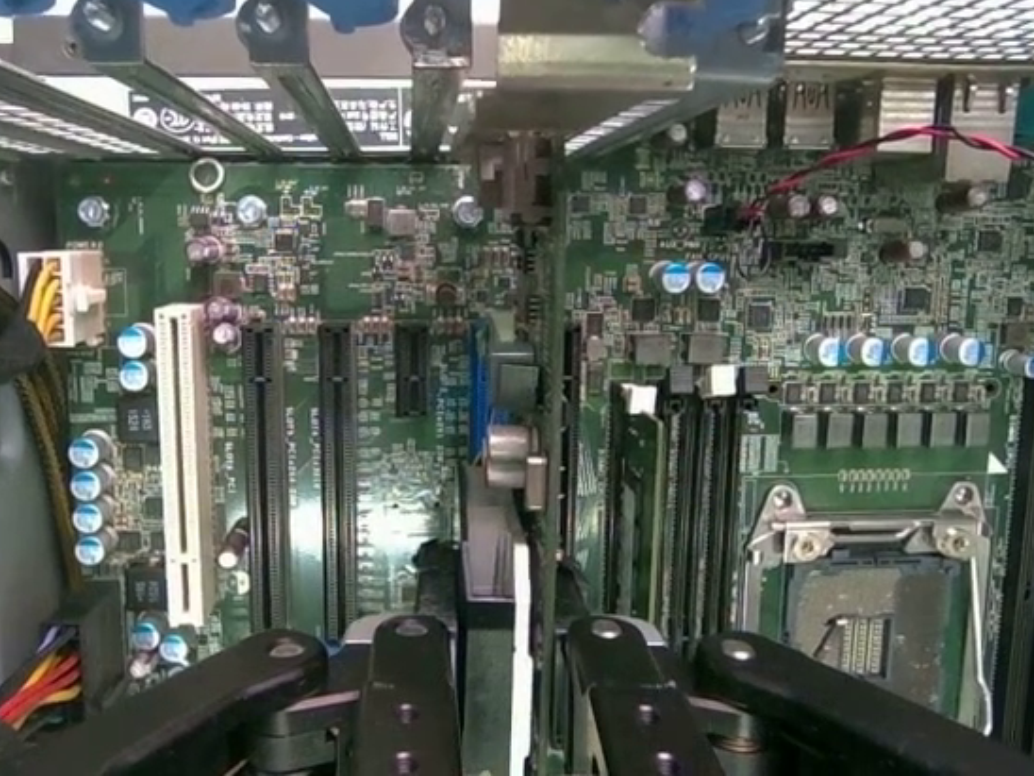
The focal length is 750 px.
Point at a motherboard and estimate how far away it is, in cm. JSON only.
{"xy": [780, 389], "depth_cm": 21.3}
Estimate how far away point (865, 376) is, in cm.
21.4
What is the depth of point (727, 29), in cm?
9.1
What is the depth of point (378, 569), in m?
0.21
